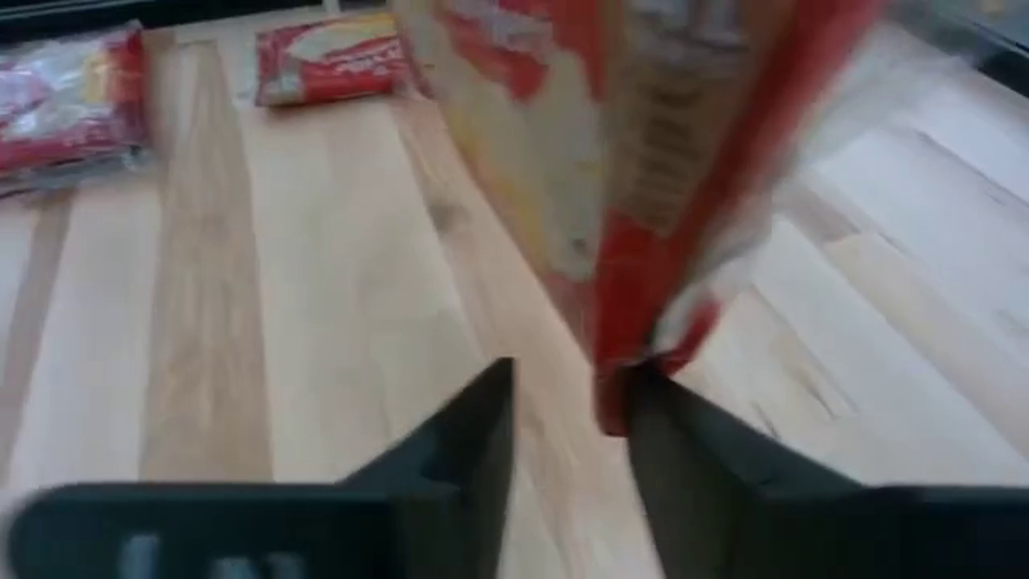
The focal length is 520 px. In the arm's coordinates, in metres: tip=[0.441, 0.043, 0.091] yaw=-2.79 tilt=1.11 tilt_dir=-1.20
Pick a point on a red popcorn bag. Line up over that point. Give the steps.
Red popcorn bag: pixel (73, 79)
Spot straight below the gripper: (573, 380)
Error right in the picture ≈ -0.292 m
Error up in the picture ≈ 0.251 m
Picture right, in the arm's axes = (cos(yaw), sin(yaw)) = (cos(-2.79), sin(-2.79)) = (-0.939, -0.344)
Picture up, in the arm's axes = (-sin(yaw), cos(yaw)) = (0.344, -0.939)
Move = error right * picture right + error up * picture up = -0.292 * (-0.939, -0.344) + 0.251 * (0.344, -0.939) = (0.361, -0.135) m
Goal = tip + move = (0.441, 0.043) + (0.361, -0.135) = (0.802, -0.092) m
Length of the move = sqrt(0.361^2 + (-0.135)^2) = 0.385 m
Already lined up (within 0.02 m)? 0.385 >= 0.02, so no
